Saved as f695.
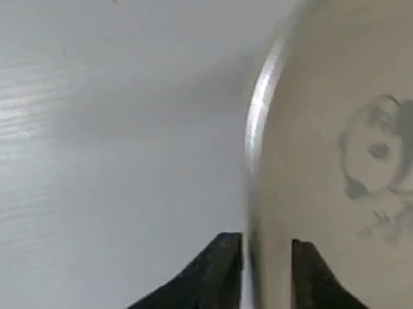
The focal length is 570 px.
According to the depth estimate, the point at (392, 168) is 0.188 metres from the camera.
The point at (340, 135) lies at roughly 0.176 metres from the camera.
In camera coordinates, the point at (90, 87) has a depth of 0.339 metres.
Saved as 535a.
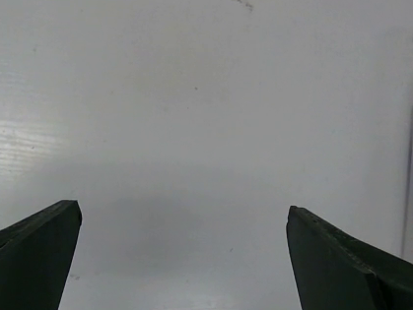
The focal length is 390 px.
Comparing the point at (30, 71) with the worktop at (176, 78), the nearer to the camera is the point at (30, 71).
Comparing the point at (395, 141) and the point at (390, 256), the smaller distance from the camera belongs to the point at (390, 256).
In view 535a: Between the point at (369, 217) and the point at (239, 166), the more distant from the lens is the point at (369, 217).
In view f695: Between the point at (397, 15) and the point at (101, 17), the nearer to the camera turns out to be the point at (397, 15).
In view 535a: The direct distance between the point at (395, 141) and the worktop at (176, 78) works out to 0.311 metres.
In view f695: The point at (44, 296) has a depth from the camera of 0.339 metres.
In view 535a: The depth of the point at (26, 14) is 0.347 metres.
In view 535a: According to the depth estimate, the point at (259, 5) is 0.443 metres from the camera.
